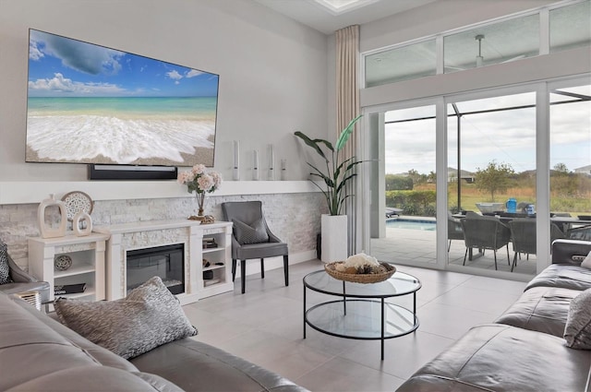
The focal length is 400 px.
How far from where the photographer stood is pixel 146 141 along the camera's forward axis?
4.19 m

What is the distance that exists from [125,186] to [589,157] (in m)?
5.02

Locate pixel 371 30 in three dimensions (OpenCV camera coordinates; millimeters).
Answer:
(1179, -2559, 6164)

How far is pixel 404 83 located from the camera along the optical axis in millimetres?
5801

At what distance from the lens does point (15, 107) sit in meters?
3.39

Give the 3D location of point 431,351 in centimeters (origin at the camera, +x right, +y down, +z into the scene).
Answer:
(96, 110, 280)

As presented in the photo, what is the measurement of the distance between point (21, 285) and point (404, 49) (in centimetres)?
553

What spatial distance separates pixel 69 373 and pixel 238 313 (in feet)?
10.1

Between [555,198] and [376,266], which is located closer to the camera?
[376,266]

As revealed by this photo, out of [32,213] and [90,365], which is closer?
[90,365]

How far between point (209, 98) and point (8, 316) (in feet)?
13.2

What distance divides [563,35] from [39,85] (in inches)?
218

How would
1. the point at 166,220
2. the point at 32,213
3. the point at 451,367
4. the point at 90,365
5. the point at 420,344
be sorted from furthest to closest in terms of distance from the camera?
the point at 166,220 → the point at 32,213 → the point at 420,344 → the point at 451,367 → the point at 90,365

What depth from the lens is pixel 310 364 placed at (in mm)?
2627

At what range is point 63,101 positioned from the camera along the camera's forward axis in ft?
11.7

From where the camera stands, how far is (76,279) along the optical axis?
12.1ft

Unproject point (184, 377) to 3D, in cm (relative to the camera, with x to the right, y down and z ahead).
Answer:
(-41, 67, 147)

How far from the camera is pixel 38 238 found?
3.33 m

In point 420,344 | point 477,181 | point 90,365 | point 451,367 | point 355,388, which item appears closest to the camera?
point 90,365

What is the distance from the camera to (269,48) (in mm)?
5664

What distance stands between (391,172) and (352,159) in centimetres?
66

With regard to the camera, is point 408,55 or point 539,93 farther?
point 408,55

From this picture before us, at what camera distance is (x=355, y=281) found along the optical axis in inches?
113
